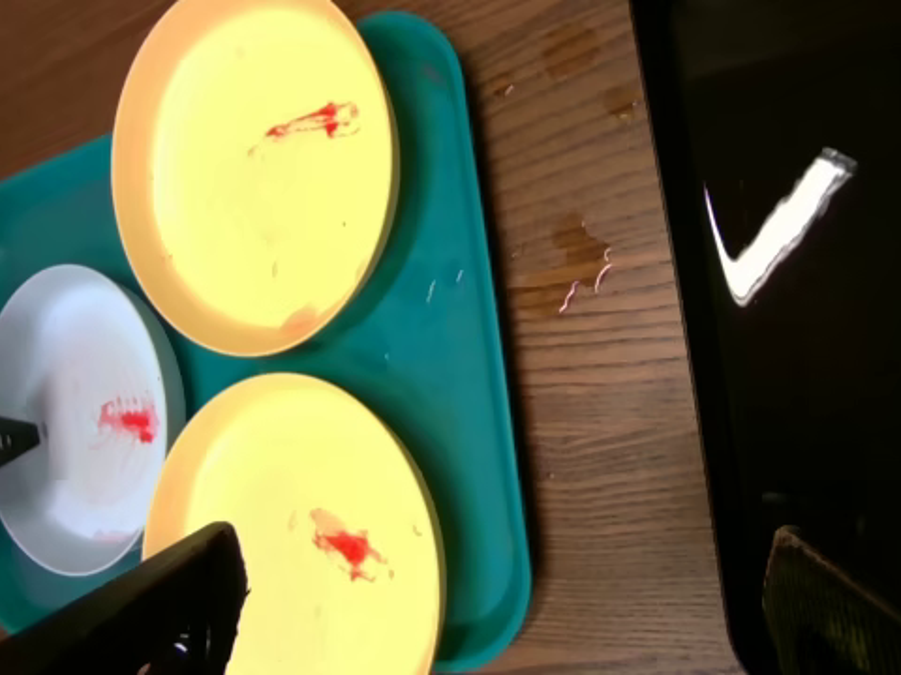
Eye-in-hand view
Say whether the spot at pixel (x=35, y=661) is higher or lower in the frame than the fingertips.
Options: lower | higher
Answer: lower
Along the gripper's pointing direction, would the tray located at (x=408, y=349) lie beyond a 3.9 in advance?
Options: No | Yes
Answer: Yes
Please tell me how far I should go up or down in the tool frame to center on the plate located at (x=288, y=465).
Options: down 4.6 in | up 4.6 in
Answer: down 4.6 in
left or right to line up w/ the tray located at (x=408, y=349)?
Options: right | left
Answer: left
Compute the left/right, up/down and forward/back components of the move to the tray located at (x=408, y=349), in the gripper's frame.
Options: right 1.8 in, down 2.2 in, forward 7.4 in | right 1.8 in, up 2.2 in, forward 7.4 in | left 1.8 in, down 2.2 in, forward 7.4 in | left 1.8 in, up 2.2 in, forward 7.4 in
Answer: left 1.8 in, down 2.2 in, forward 7.4 in
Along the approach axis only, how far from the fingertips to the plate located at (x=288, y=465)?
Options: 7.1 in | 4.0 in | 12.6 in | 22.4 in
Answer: 7.1 in
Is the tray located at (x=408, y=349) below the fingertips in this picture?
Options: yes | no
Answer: no
